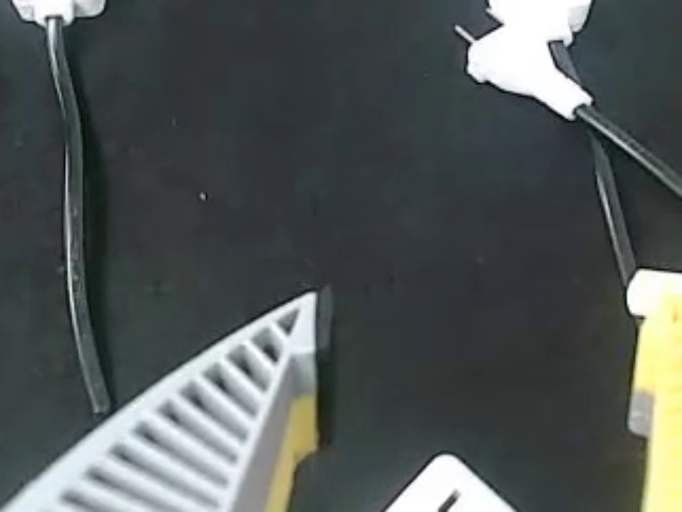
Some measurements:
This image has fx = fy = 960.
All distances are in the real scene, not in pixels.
Q1. How far is pixel 619,195 located from pixel 68,341? Roughly is fine.
A1. about 16 centimeters

Q2. How far is pixel 397,335 located from pixel 500,496? Roughly is fine.
A2. about 5 centimeters

Q3. How far is pixel 469,295 located from pixel 522,257? Roughly is fine.
A3. about 2 centimeters

Q4. More than 10 centimeters between the camera and pixel 464,331?
A4. yes

Q5. Can you tell how far pixel 619,195 is from the camera? Roughly is fine.
A5. about 28 centimeters

Q6. Pixel 500,496 — depth? Roughly is fine.
A6. about 24 centimeters

Q7. Guess how far pixel 522,257 is from the lens. Roughly is fine.
A7. about 27 centimeters

